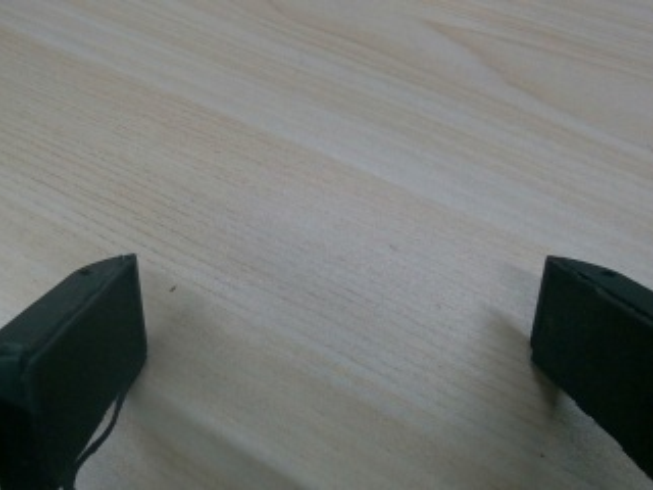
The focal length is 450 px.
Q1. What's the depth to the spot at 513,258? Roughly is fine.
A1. 12 cm

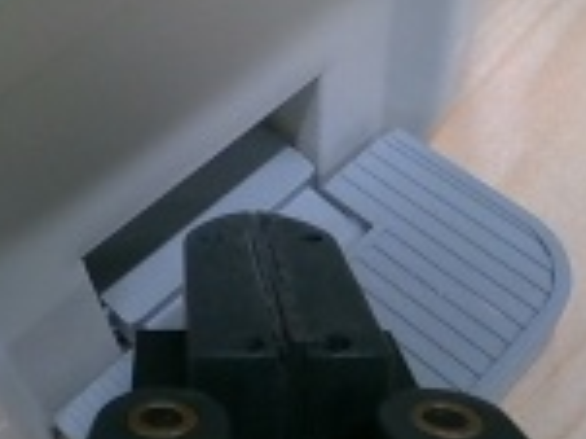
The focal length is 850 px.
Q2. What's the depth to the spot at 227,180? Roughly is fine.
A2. 13 cm

